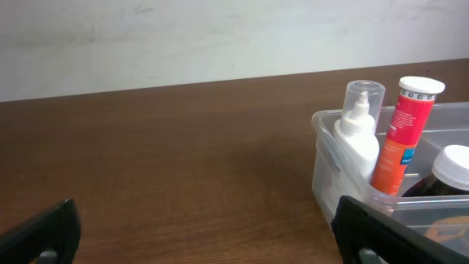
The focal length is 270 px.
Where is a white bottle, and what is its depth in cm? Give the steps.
Position in the image: (353, 128)
Edges: (349, 111), (370, 179)
Size in pixels = √((370 - 349)² + (179 - 111)²) = 71 px
Actual size ≈ 6.5 cm
Depth = focal length · actual size / size in pixels = 270 · 6.5 / 71 = 24.7 cm
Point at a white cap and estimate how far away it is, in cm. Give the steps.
Position in the image: (451, 161)
Edges: (450, 145), (450, 186)
Size in pixels = 186 - 145 = 41 px
Actual size ≈ 3.2 cm
Depth = focal length · actual size / size in pixels = 270 · 3.2 / 41 = 21.1 cm
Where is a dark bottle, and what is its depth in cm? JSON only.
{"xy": [446, 182], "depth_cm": 19.6}
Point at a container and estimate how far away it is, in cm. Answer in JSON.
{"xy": [446, 130], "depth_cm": 31.4}
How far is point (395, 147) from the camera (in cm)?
27.4
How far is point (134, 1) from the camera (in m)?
0.536
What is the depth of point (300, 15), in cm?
58.7
